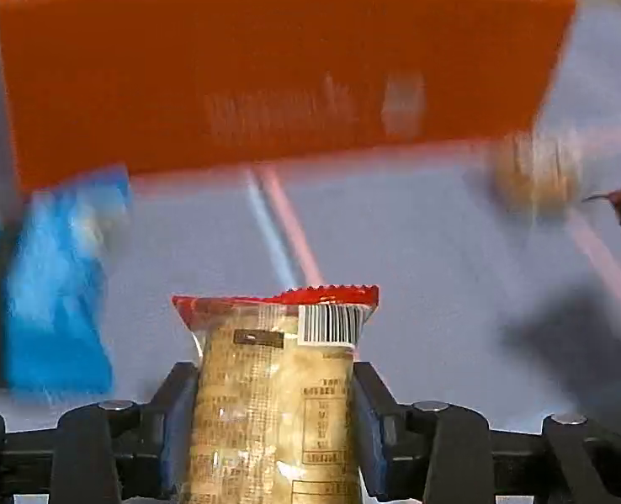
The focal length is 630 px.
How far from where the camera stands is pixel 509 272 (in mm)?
275

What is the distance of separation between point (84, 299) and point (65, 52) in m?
0.10

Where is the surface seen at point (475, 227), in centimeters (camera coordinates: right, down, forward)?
(7.9, -1.1, 29.4)

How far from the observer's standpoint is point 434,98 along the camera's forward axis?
0.30 metres

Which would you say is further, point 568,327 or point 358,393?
point 568,327

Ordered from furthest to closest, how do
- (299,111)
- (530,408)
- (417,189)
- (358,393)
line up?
(417,189), (299,111), (530,408), (358,393)

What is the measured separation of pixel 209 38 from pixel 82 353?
0.13m

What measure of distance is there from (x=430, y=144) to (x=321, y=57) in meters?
0.09

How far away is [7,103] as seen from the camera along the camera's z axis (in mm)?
227

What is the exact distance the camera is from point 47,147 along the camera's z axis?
9.75 inches

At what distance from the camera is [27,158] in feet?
0.81

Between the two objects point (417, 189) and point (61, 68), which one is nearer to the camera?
point (61, 68)

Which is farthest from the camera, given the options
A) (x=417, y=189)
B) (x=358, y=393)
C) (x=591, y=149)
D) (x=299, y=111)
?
(x=591, y=149)

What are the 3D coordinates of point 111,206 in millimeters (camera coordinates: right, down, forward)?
(-78, -18, 238)

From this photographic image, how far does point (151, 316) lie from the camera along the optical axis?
0.23 metres

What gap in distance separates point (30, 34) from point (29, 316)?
10.6 centimetres

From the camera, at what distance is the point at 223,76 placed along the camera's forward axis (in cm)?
25.3

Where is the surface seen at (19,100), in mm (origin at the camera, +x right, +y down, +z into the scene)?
(-116, -60, 228)

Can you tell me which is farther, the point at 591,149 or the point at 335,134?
the point at 591,149

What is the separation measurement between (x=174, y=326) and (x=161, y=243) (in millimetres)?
45

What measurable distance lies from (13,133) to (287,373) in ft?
0.56

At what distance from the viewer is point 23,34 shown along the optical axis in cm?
21.0

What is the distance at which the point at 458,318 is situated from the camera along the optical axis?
25.1 cm
